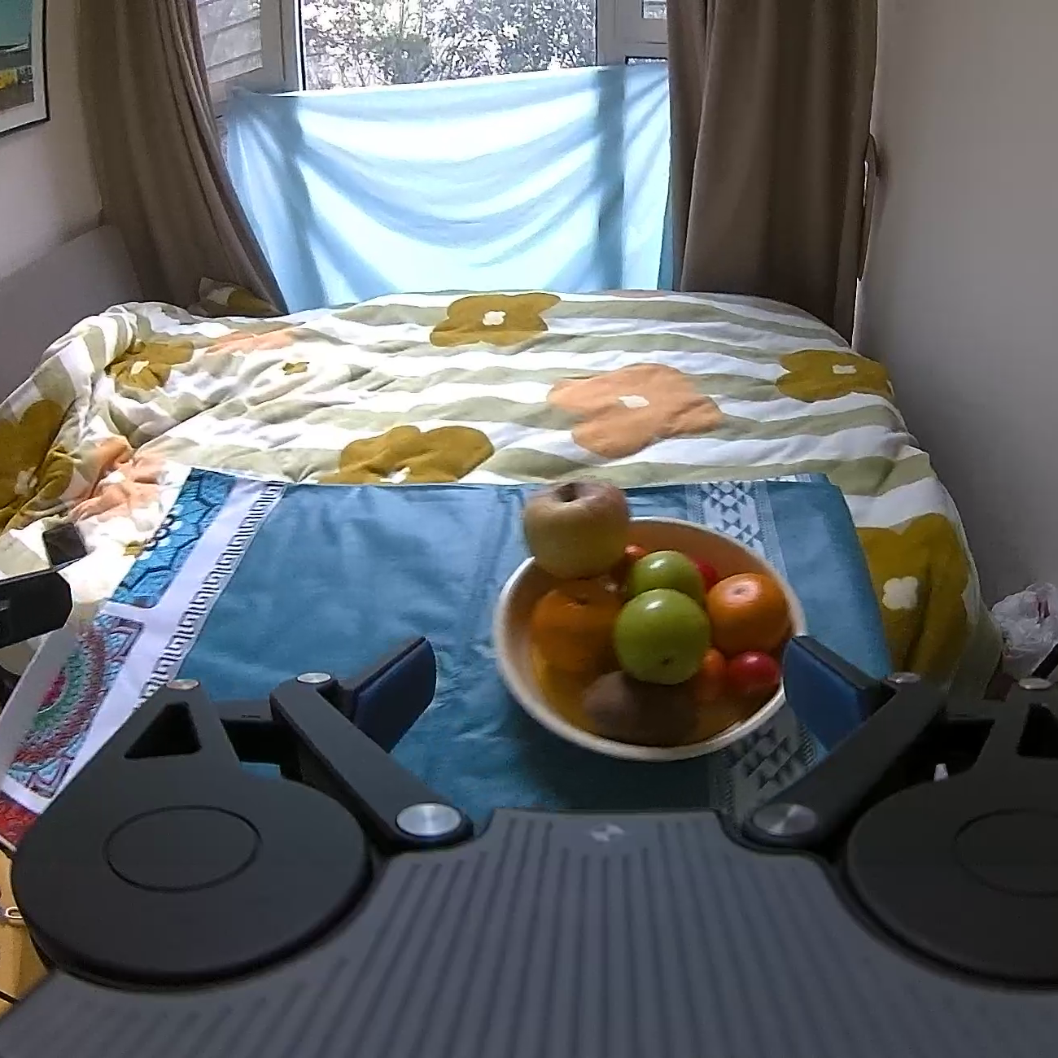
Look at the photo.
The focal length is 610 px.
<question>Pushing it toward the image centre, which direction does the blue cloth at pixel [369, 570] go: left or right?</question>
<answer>right</answer>
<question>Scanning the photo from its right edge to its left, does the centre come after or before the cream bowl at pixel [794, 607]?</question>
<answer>after</answer>
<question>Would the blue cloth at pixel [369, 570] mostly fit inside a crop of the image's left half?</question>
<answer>yes</answer>
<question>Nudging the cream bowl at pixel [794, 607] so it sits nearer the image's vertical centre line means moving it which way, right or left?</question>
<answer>left</answer>
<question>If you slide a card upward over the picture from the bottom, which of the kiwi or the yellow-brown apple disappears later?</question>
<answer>the yellow-brown apple</answer>
